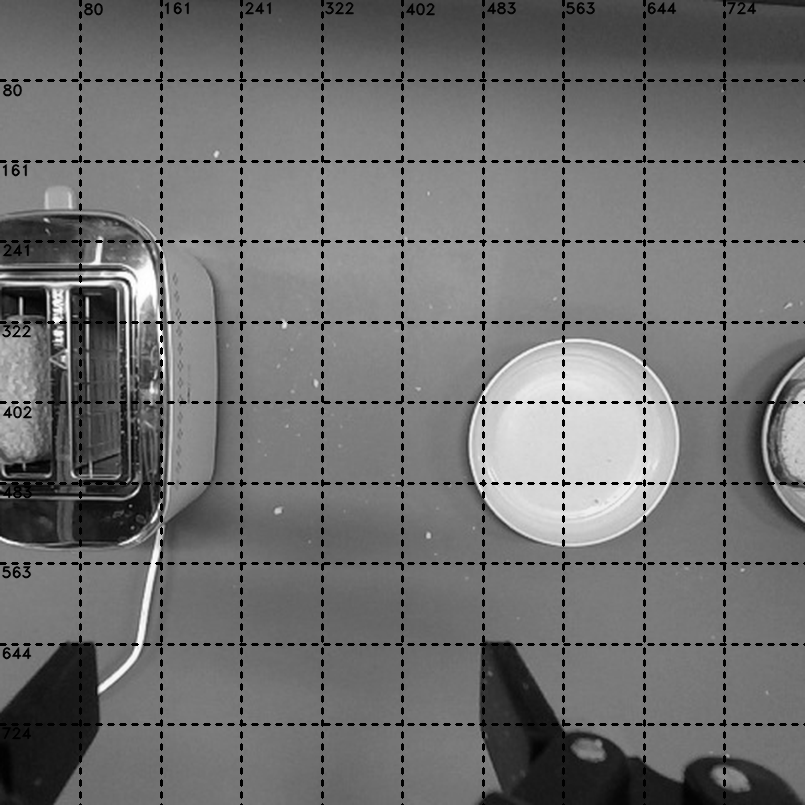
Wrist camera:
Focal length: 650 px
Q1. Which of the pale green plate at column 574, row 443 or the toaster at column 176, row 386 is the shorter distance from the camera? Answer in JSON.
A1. {"estimate": "toaster"}

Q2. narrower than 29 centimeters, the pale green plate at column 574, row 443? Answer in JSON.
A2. {"estimate": true}

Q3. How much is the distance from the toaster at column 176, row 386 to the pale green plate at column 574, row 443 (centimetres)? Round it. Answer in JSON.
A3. {"estimate_cm": 38}

